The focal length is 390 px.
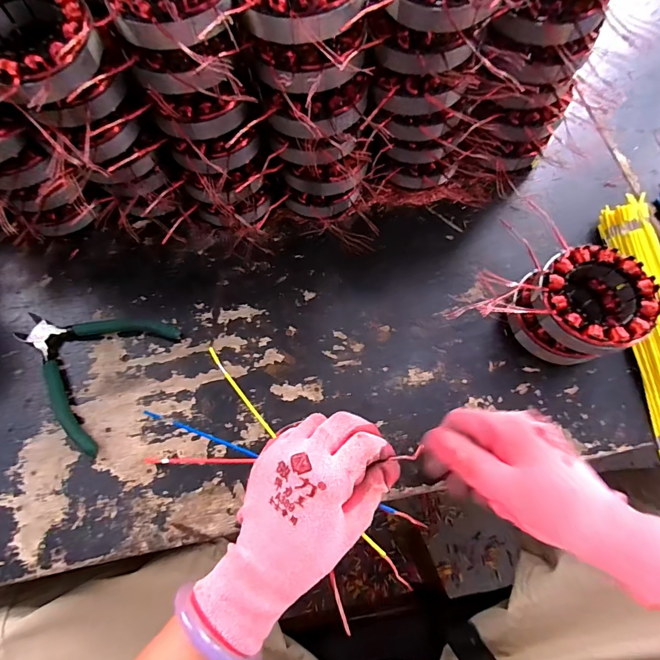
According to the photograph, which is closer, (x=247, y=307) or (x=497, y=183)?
(x=247, y=307)

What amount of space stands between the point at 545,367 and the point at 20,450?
1.542 feet

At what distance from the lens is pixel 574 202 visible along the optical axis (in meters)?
0.430

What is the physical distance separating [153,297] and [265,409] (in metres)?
0.161

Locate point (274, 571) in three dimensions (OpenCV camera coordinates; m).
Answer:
(-0.034, 0.145, 0.232)

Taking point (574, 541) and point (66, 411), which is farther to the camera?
point (66, 411)

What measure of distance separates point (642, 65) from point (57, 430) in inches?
29.29

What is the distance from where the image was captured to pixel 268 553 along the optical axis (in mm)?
238

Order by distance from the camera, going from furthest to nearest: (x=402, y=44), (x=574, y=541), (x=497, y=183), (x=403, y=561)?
(x=403, y=561) > (x=497, y=183) > (x=402, y=44) > (x=574, y=541)

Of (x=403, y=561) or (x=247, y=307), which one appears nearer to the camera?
(x=247, y=307)

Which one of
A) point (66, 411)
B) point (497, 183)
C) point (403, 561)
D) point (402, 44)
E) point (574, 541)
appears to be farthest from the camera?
point (403, 561)

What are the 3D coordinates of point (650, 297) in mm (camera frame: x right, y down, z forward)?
(250, -25, 323)

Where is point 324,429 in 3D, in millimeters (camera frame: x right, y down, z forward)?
(-4, 68, 268)

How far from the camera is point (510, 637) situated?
397mm

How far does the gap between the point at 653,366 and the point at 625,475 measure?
0.647ft

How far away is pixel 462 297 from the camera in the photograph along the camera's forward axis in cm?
39.0

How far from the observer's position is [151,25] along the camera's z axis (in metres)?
0.251

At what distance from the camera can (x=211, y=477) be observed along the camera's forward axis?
12.71 inches

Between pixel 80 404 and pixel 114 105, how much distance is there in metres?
0.251

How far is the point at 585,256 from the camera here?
1.106 ft

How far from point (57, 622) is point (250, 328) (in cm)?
28.9

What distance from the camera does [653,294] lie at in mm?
323

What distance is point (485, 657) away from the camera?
377 mm
